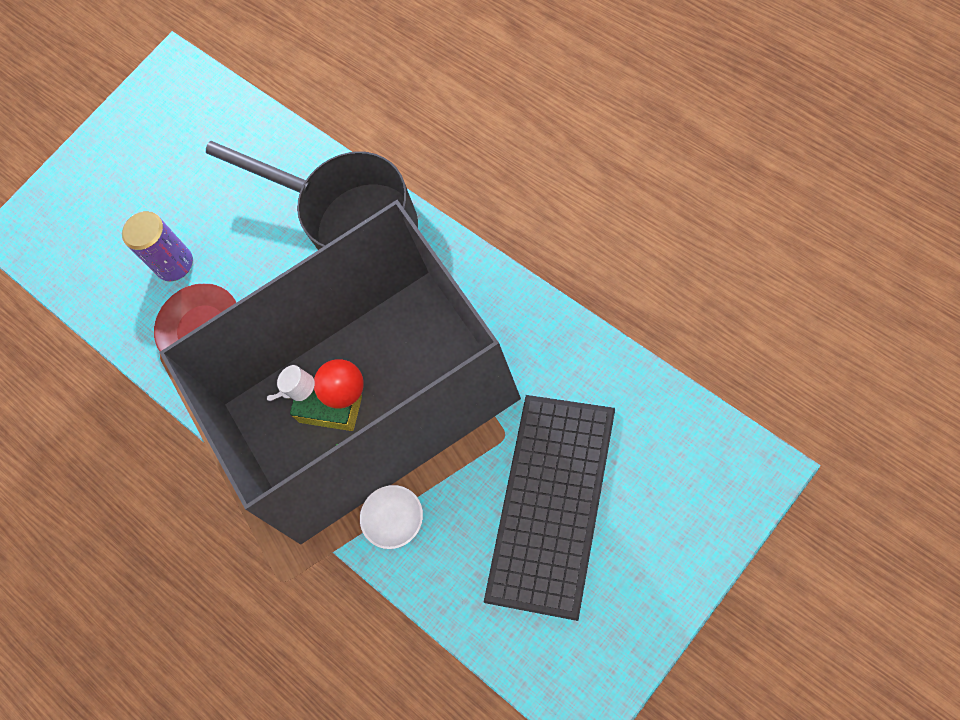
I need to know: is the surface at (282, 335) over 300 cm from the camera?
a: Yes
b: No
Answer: b
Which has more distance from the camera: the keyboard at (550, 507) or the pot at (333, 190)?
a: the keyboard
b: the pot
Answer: b
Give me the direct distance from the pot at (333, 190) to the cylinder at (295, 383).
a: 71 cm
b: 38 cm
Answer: b
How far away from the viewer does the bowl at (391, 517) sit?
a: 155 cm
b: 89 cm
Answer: a
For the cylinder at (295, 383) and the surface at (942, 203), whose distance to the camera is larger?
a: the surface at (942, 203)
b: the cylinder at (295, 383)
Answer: a
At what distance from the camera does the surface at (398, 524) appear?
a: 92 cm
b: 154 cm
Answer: b
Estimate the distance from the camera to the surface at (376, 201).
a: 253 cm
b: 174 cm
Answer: b
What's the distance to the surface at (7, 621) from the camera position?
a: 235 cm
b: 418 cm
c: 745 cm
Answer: a
